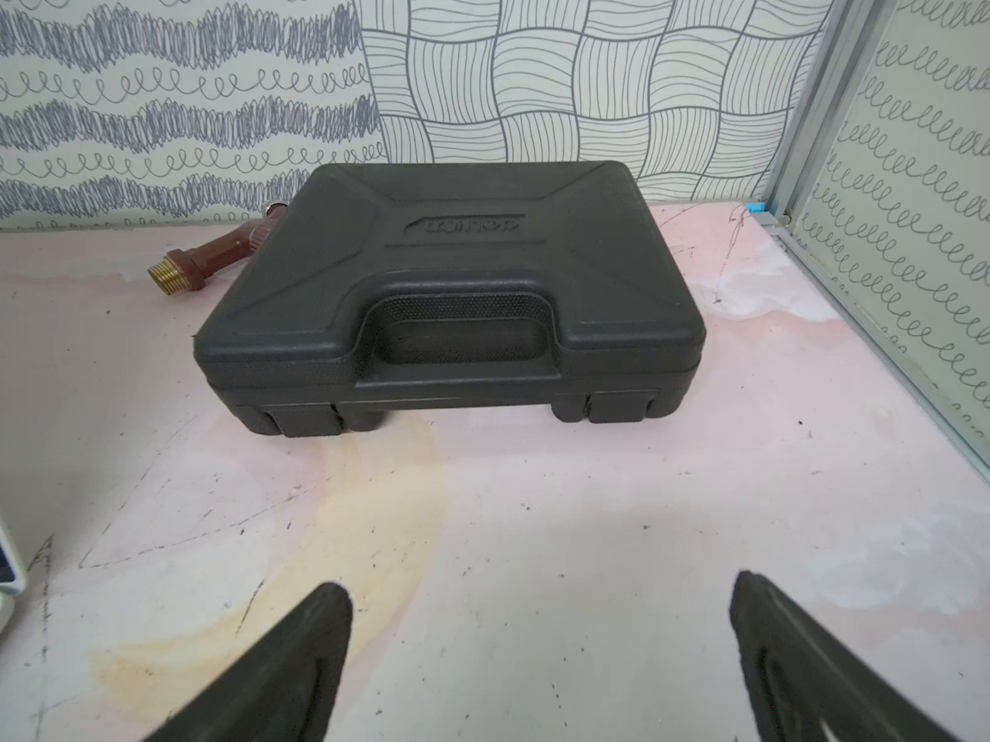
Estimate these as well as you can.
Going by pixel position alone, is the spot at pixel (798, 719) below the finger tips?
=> yes
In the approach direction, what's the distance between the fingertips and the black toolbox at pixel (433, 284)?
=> 13.9 centimeters
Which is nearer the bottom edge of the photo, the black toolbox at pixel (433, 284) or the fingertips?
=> the fingertips
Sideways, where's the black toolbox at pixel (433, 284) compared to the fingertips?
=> 5.4 centimeters left
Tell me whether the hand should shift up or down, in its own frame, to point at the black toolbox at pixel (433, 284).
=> up
